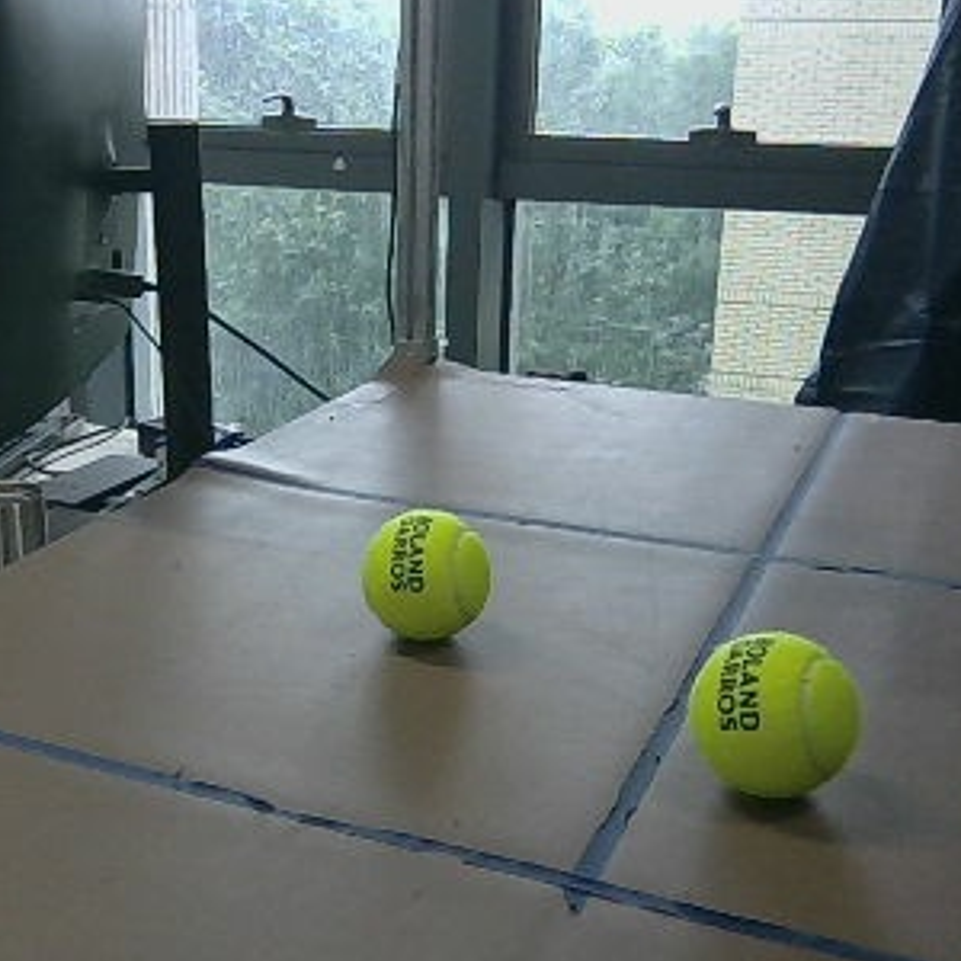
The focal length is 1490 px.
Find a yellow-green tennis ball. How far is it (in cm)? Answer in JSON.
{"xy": [773, 712], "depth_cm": 60.0}
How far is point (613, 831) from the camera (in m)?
0.604
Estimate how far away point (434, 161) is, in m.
1.416
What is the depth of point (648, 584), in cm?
88.1
